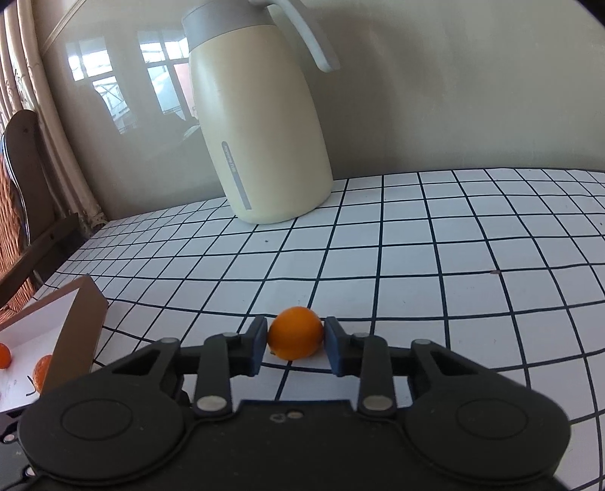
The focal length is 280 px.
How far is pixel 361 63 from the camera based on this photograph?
296 millimetres

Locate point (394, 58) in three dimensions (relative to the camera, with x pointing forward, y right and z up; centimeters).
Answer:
(27.8, 12.5, 25.3)

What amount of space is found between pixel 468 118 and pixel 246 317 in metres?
0.362

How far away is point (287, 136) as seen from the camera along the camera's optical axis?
0.873 ft

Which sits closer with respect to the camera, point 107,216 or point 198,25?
point 198,25

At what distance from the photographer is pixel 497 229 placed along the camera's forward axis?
20.2 centimetres

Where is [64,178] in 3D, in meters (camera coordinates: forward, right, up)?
(0.521, -0.595, 0.201)

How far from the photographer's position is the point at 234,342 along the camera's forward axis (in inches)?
3.82

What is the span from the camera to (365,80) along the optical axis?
30.8 cm

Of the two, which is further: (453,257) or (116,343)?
(116,343)

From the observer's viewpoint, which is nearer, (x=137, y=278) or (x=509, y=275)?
(x=509, y=275)

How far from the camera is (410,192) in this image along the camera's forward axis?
295mm

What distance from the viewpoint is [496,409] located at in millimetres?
46

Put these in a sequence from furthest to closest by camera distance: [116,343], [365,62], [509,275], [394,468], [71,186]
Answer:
[71,186]
[365,62]
[116,343]
[509,275]
[394,468]

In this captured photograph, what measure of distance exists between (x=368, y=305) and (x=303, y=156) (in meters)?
0.175

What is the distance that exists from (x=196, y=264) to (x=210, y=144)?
0.133 meters

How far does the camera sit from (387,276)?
202mm

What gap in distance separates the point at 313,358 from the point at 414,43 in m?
0.371

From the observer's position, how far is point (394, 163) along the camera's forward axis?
0.365 metres

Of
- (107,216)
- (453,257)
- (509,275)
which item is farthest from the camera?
(107,216)

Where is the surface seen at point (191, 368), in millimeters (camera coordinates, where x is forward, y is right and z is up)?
(85, -35, -38)

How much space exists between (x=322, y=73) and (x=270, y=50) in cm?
11.8

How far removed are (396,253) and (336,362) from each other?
0.474ft
